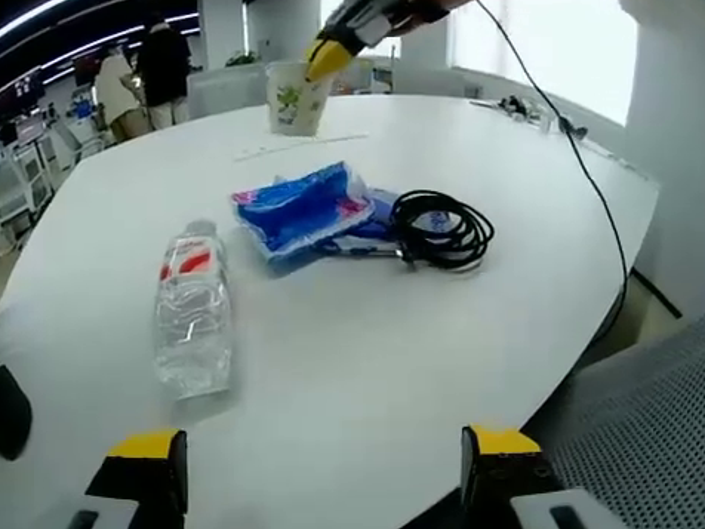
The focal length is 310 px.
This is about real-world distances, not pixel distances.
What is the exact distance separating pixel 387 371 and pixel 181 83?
282.6 centimetres

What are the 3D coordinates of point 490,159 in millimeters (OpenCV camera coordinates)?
(299, -230, 601)

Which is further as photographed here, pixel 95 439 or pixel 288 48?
pixel 288 48

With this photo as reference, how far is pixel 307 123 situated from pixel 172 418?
11.74 inches

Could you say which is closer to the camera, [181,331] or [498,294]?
[181,331]

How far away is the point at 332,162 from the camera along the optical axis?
20.07 inches

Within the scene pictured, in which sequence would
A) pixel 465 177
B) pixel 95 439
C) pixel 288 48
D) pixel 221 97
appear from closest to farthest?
pixel 95 439 < pixel 465 177 < pixel 221 97 < pixel 288 48

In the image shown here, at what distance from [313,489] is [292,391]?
0.220ft

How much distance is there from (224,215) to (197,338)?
0.224 meters

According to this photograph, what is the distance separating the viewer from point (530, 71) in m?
1.835

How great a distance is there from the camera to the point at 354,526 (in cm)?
12.3

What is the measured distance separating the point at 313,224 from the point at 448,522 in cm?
27.6

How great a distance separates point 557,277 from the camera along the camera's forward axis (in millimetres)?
297

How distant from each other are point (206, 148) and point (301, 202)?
44.8cm

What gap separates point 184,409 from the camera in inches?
6.65

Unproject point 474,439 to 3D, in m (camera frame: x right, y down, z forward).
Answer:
(0.045, 0.060, 0.092)

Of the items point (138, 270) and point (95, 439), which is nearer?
point (95, 439)

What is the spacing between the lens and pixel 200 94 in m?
1.370

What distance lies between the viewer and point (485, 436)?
9.3 cm

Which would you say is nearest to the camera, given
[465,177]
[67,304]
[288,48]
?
[67,304]

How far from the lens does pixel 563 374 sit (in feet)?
0.659

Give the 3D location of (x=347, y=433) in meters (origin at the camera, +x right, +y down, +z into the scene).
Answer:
(-0.002, 0.101, 0.168)

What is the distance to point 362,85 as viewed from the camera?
2.823m
